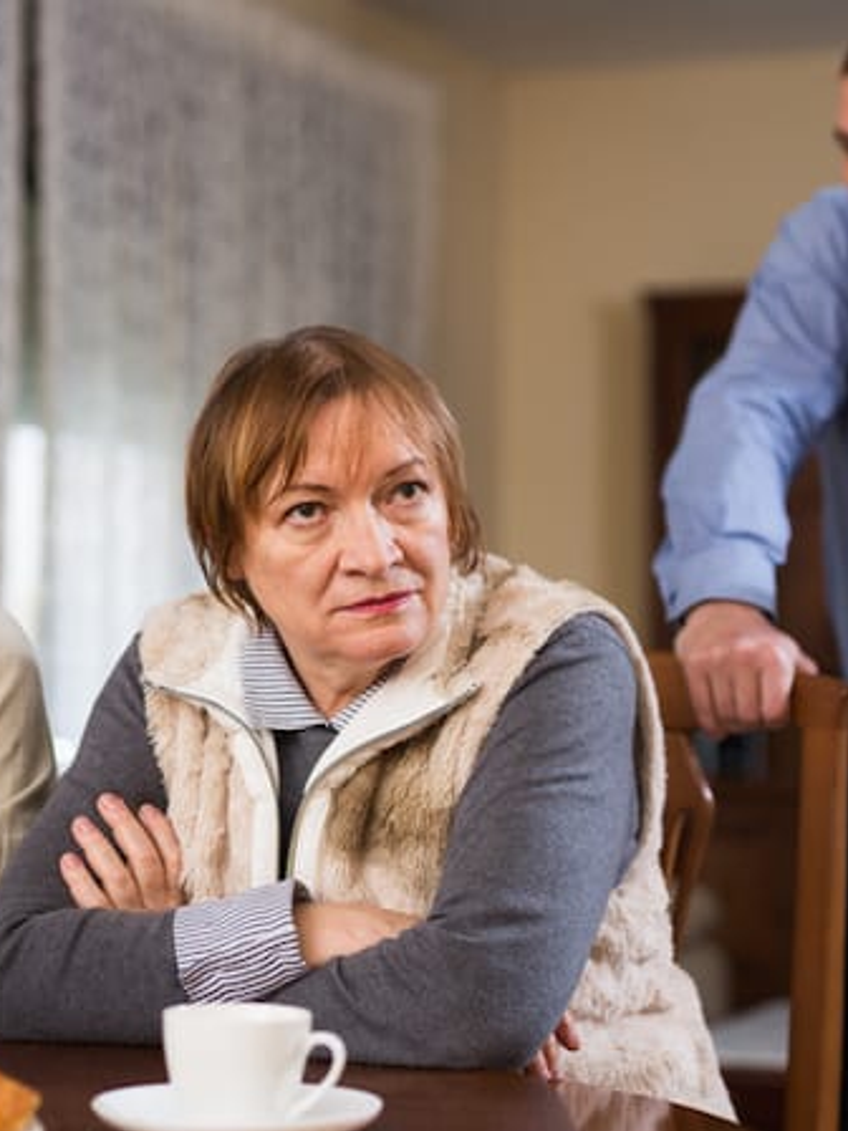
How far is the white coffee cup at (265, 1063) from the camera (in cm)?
112.7
